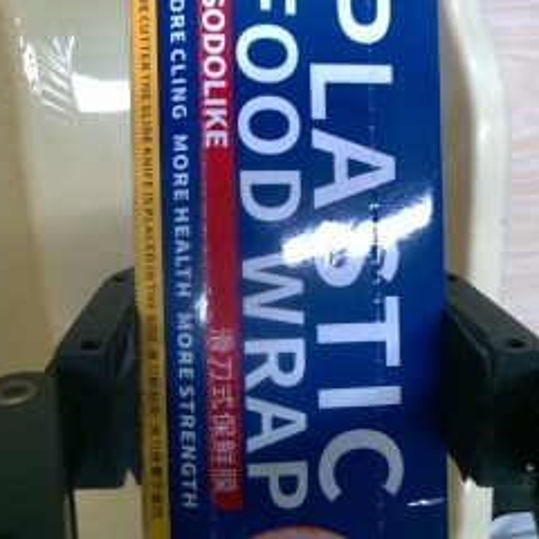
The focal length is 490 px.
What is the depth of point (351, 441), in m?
0.082
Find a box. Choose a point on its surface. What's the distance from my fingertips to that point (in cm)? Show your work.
Where the fingertips would meet: pixel (275, 302), depth ≈ 11.4 cm
Box: pixel (288, 151), depth ≈ 8.0 cm
Ahead = object depth − fingertip depth = 8.0 − 11.4 = -3.4 cm
Right of the fingertips ≈ -0.1 cm
Down from the fingertips ≈ -2.7 cm
Straight-line distance = √(ahead² + right² + down²) = √((-3.4)² + (-0.1)² + (-2.7)²) = 4.3 cm
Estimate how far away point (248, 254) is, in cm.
8.0
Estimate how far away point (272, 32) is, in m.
0.079
